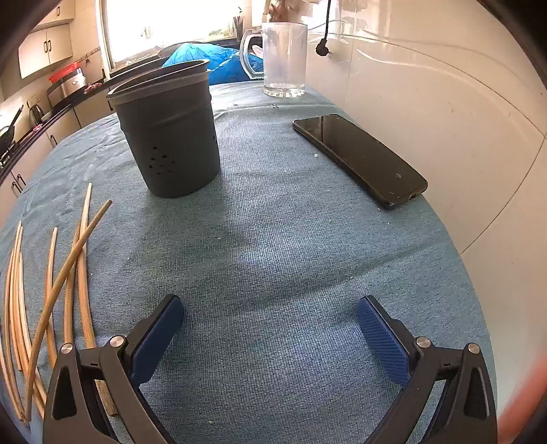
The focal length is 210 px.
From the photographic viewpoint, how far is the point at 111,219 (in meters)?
0.145

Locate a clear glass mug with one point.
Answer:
[284,58]

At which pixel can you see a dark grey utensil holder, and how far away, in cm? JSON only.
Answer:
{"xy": [171, 137], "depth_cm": 10.8}

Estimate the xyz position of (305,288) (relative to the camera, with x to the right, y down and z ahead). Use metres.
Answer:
(0.020, 0.029, 0.113)

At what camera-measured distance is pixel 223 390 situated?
3.16 inches

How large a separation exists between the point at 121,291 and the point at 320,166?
7.34 inches

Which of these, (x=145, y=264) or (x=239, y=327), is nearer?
(x=239, y=327)

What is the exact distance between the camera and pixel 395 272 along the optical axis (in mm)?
116

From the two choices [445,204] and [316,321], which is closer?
[316,321]

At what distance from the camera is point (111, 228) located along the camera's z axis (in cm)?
13.9

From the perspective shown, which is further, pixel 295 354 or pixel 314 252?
pixel 314 252

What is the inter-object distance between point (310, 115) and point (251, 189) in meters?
0.167

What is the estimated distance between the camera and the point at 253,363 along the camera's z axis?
0.293 feet

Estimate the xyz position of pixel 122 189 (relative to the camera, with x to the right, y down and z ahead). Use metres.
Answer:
(-0.145, -0.046, 0.166)

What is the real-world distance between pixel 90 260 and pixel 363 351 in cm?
19.9

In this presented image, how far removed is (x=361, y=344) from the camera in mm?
92

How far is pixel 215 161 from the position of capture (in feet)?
0.527

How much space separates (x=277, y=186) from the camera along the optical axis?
0.529 ft

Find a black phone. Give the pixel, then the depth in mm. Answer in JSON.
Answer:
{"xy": [362, 161], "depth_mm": 173}

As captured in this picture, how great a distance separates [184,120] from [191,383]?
5.84 inches
